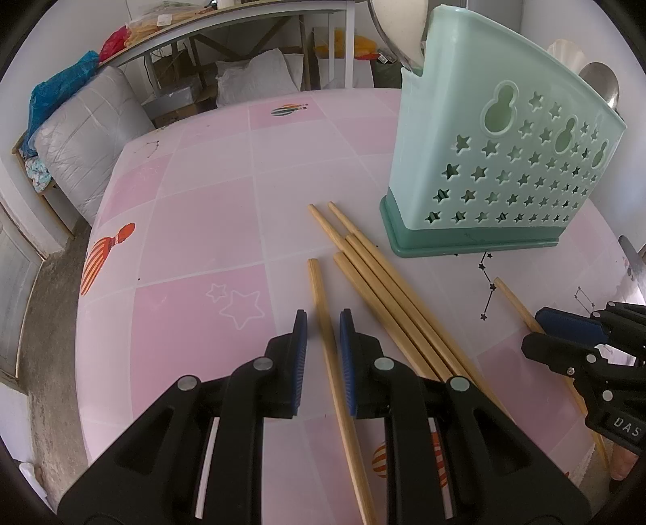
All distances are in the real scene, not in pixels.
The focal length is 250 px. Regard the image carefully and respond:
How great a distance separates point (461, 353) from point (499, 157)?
0.103m

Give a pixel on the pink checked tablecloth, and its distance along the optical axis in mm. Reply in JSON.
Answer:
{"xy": [194, 225], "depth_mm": 171}

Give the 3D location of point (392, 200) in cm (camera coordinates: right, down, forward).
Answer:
(4.5, -3.8, 15.8)

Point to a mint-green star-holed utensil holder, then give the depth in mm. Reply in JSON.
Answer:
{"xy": [504, 161], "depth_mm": 96}

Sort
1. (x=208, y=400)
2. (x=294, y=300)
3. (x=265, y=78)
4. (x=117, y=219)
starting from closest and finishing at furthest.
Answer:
(x=208, y=400)
(x=294, y=300)
(x=117, y=219)
(x=265, y=78)

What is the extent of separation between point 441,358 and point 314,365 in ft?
0.212

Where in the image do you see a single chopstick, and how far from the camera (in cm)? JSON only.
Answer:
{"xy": [318, 291], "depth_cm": 13.7}

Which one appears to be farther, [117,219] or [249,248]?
[117,219]

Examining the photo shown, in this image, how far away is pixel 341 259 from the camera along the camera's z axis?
14.8 cm

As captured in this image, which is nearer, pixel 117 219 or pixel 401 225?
pixel 401 225

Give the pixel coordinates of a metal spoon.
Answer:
[601,81]

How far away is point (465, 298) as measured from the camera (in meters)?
0.135

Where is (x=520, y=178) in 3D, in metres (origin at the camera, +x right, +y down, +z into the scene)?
(0.112, -0.045, 0.104)

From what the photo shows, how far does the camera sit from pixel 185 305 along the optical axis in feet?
0.436

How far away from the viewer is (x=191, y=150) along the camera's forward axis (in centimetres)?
24.3

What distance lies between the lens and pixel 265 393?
0.066m

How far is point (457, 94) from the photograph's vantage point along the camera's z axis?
0.232ft

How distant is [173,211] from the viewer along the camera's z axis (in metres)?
0.182

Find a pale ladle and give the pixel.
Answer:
(399, 28)

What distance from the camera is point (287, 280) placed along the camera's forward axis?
0.145m

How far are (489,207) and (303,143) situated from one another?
0.188 meters

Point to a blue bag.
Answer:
(60, 93)

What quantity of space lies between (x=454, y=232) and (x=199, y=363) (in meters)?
0.168
